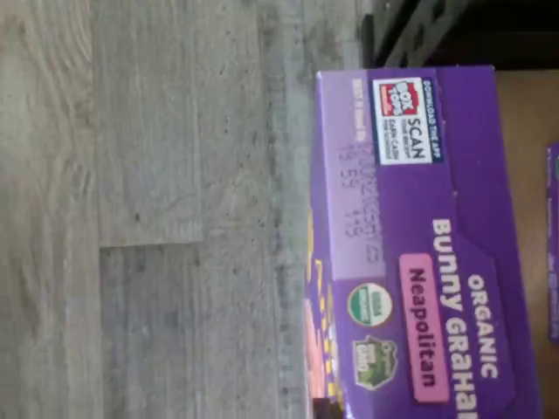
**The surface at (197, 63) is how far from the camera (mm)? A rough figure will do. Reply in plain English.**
From the lens, the surface at (197, 63) is about 451 millimeters away.

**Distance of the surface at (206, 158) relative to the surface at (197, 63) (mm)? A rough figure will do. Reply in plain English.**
As the crow flies, the surface at (197, 63) to the surface at (206, 158) is 82 millimeters.

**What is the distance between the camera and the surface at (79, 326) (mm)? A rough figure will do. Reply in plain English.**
The distance from the camera to the surface at (79, 326) is 433 millimeters.

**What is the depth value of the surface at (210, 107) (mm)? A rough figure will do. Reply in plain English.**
Seen from the camera, the surface at (210, 107) lies at a depth of 449 millimeters.

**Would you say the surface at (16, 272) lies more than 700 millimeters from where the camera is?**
No

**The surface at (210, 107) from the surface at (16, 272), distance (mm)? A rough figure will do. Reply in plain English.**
Between the surface at (210, 107) and the surface at (16, 272), the distance is 210 millimeters.

